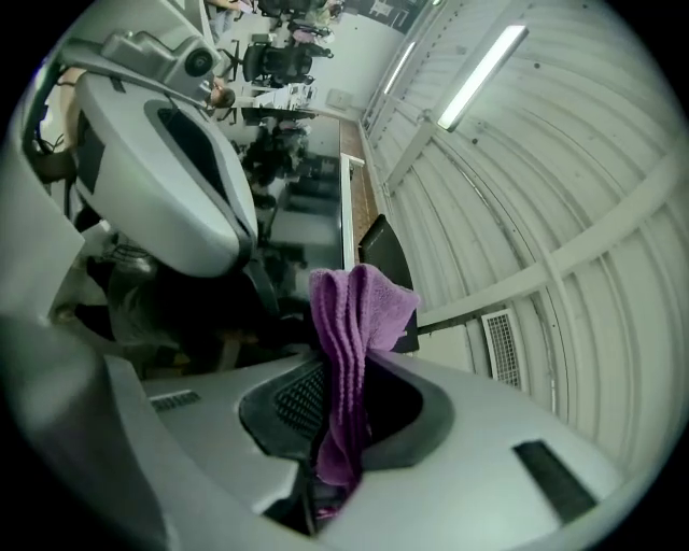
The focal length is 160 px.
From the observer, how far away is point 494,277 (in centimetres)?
91.9

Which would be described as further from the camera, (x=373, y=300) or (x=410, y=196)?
(x=410, y=196)

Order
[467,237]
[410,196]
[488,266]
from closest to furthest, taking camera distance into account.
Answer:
[488,266], [467,237], [410,196]

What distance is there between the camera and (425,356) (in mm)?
1005

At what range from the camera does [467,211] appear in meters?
1.175

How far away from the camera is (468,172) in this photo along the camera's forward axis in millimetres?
1143

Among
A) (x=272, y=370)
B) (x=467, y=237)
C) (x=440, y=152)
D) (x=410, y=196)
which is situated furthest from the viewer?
(x=410, y=196)

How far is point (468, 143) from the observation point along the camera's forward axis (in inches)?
43.21

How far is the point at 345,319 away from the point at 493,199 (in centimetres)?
151.9

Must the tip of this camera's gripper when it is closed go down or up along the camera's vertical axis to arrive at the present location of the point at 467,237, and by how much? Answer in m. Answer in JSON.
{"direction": "up", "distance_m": 0.342}

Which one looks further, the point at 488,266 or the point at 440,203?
the point at 440,203

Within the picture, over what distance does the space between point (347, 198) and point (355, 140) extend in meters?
3.421

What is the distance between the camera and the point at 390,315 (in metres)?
0.107

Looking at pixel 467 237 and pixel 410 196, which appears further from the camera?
pixel 410 196

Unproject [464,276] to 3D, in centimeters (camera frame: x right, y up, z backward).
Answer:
(94.0, -3.5, -116.0)

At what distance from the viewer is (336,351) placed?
3.43 inches

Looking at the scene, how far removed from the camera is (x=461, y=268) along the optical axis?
1200mm

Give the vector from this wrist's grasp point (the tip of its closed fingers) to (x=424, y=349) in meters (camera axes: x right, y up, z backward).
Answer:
(0.547, -0.502, -0.928)

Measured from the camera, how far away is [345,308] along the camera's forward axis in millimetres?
94

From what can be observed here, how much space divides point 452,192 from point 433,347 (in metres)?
1.407

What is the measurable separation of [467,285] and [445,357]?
1.987 feet

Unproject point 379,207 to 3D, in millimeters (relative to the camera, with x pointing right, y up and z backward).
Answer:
(388, 826, -1973)

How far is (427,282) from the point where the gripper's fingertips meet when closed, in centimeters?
163.2

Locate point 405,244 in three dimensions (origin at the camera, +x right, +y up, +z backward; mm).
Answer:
(707, 339, -1963)

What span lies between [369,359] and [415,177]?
241.3 cm

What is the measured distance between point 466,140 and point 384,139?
2.404m

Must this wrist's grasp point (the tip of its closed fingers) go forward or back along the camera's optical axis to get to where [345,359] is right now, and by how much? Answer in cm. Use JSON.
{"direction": "back", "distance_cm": 2.1}
